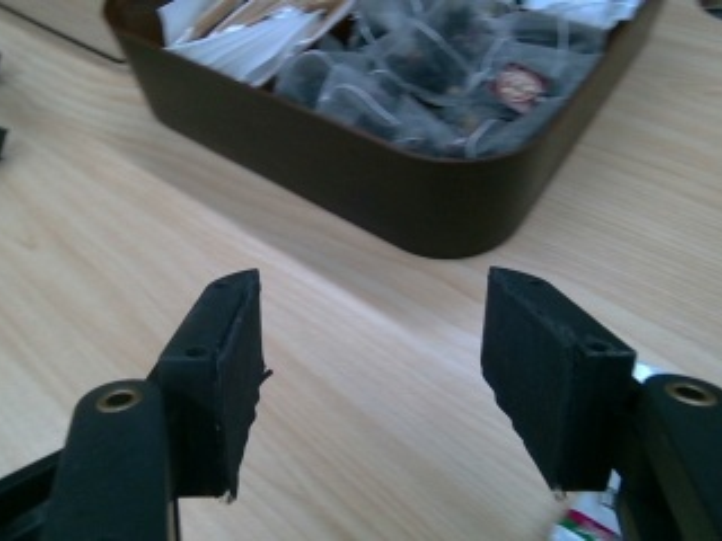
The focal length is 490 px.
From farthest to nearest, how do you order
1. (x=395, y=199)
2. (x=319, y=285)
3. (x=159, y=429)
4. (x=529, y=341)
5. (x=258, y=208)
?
(x=258, y=208)
(x=319, y=285)
(x=395, y=199)
(x=529, y=341)
(x=159, y=429)

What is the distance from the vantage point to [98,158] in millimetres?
284

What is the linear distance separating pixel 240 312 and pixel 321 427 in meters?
0.120

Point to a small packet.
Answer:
[590,526]

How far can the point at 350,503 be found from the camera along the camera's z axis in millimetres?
176

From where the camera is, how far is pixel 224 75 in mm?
215

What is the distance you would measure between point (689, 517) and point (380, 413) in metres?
0.145

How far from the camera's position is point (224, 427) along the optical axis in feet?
0.233

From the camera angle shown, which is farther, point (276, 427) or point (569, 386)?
point (276, 427)

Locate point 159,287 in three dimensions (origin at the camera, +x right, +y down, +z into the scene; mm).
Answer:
(-97, 8, 231)

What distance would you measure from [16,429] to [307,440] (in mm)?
124

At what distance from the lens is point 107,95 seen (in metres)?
0.318

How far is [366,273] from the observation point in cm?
22.9

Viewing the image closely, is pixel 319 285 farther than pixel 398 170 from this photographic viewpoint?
Yes

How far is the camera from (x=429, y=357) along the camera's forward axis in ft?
0.672

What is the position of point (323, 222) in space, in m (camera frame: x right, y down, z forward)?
(-0.019, -0.024, 0.247)

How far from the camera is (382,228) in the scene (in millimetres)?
231

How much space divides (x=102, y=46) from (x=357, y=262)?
275 mm
